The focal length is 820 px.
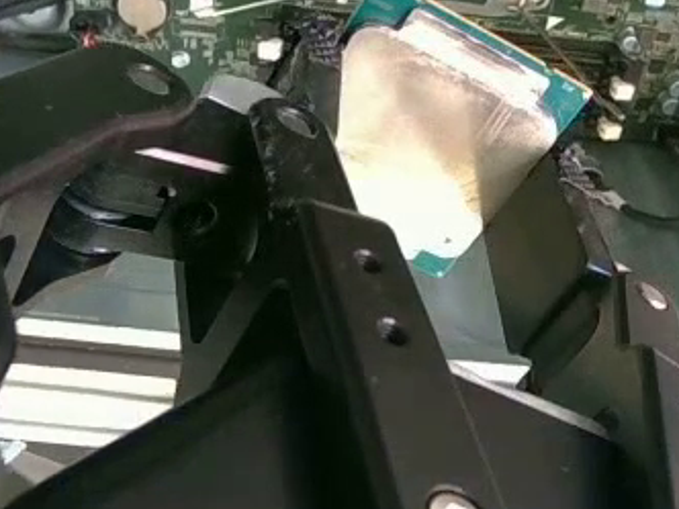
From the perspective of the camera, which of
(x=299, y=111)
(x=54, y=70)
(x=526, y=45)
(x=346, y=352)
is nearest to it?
(x=346, y=352)

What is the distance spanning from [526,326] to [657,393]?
3.9cm

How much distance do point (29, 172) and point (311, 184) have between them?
3.3 cm

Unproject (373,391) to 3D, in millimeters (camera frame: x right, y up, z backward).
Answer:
(3, -12, -71)

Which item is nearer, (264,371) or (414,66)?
(264,371)

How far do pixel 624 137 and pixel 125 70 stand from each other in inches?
11.86

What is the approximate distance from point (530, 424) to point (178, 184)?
0.175 feet

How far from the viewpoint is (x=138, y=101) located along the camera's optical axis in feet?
0.32

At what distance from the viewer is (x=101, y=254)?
0.11m

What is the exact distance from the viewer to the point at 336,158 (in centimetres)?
10.8

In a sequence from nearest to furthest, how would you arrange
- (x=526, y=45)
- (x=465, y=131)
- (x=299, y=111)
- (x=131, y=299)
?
1. (x=299, y=111)
2. (x=465, y=131)
3. (x=131, y=299)
4. (x=526, y=45)

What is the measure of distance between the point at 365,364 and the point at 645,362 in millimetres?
42

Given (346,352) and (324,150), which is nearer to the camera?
(346,352)

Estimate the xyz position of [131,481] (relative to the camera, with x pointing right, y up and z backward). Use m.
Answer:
(-0.016, -0.017, -0.064)

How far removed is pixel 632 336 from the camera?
105mm

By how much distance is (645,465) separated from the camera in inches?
3.27

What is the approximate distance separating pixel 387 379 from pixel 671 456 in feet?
0.10

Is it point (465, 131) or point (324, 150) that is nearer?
point (324, 150)

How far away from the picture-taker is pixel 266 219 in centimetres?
9.8

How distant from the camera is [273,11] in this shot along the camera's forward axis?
12.94 inches

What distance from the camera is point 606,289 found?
11.7 cm

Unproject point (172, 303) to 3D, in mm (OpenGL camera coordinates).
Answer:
(-50, -14, -253)

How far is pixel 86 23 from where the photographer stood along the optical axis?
1.068 ft
